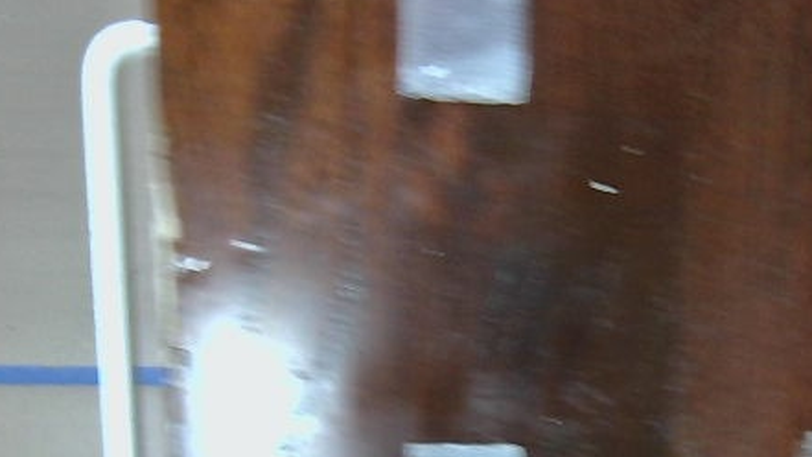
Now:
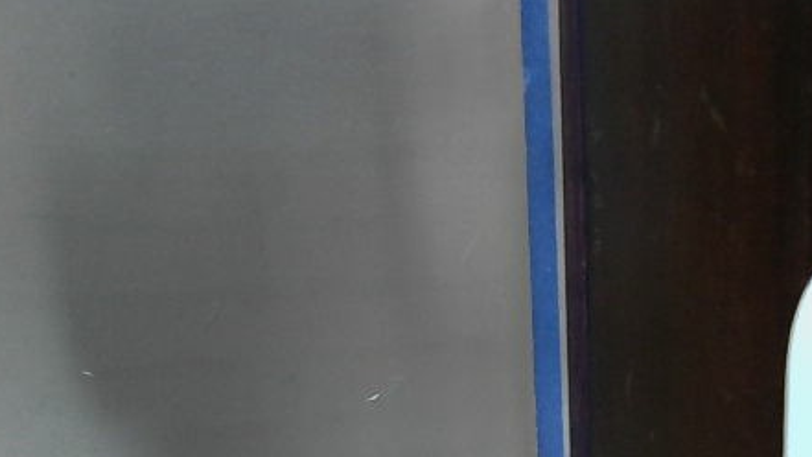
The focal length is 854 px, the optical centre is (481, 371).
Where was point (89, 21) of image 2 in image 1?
out of view
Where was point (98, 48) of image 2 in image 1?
out of view
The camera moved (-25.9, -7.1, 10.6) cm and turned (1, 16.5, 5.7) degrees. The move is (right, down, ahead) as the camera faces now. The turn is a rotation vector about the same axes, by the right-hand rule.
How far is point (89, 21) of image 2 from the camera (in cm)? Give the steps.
Same point in image 1: out of view, so can't triangulate
Depth by eye ≈ 22.6 cm
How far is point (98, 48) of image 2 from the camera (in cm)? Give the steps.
Same point in image 1: out of view, so can't triangulate
Depth by eye ≈ 22.7 cm
